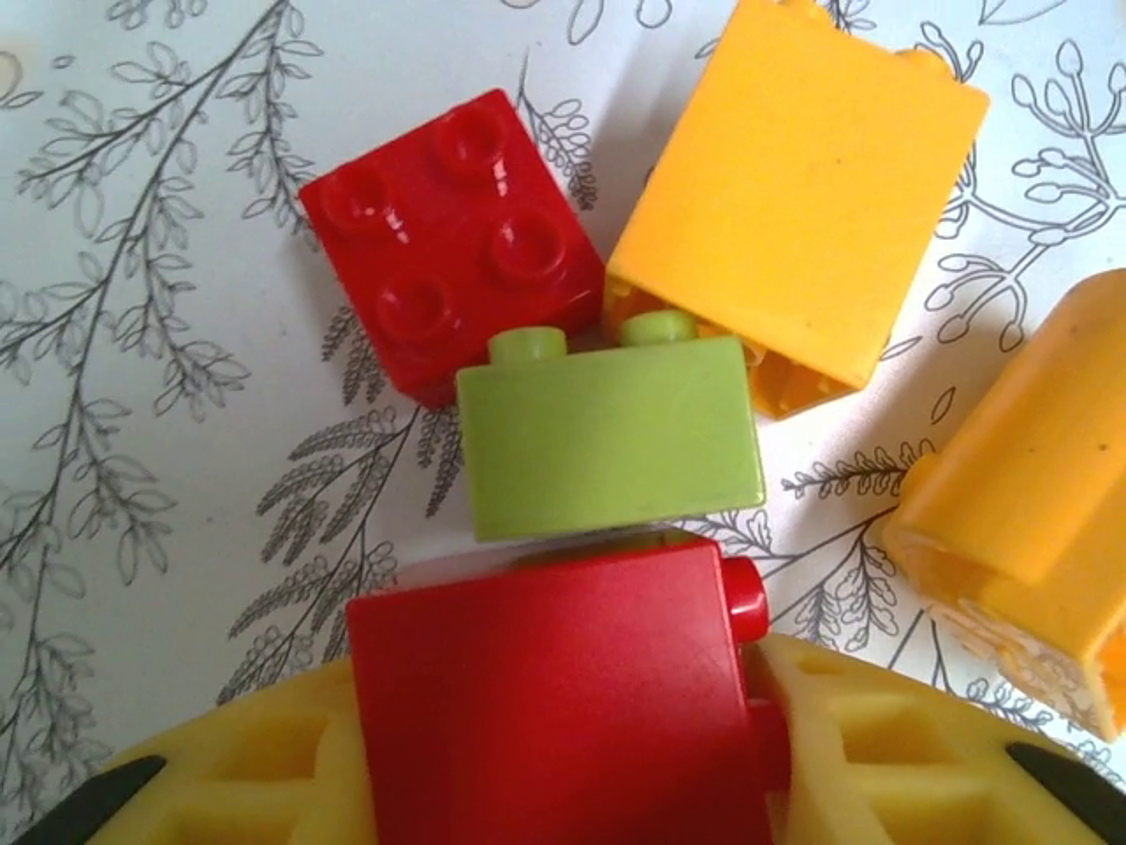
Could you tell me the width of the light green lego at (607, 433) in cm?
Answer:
1.9 centimetres.
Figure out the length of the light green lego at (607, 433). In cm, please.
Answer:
3.2 centimetres.
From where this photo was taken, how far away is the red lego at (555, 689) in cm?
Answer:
7.2 centimetres.
